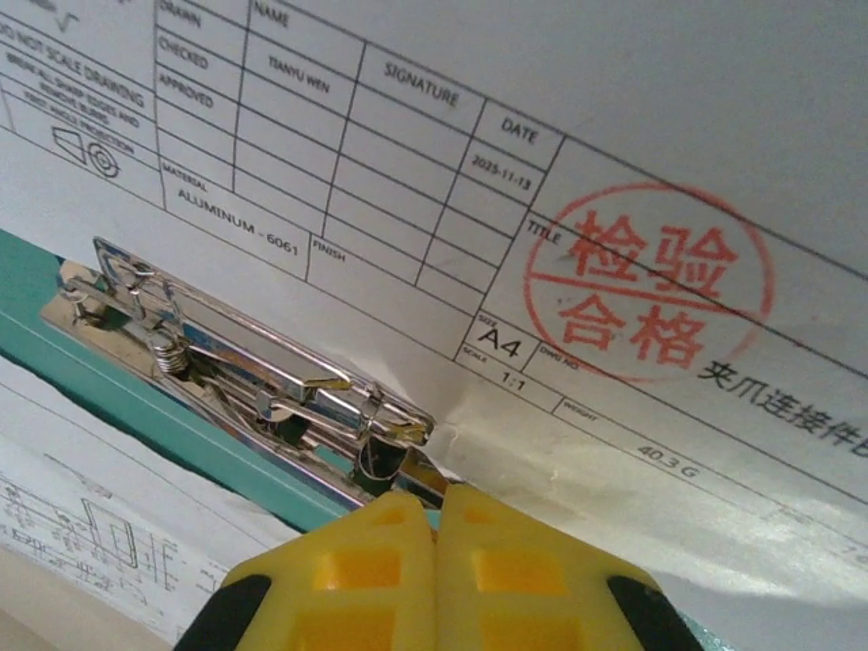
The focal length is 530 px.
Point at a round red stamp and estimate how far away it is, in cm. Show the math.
Location: (648, 284)
Endpoints: (524, 282), (773, 282)
Size in the image = 773 - 524 = 249 px
Real size: about 2.7 cm
Distance from the camera = focal length * real size / size in the image = 530 * 2.7 / 249 = 5.7 cm
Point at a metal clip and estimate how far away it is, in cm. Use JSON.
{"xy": [318, 419], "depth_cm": 10.6}
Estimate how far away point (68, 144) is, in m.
0.085
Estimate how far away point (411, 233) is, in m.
0.070
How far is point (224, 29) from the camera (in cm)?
6.3
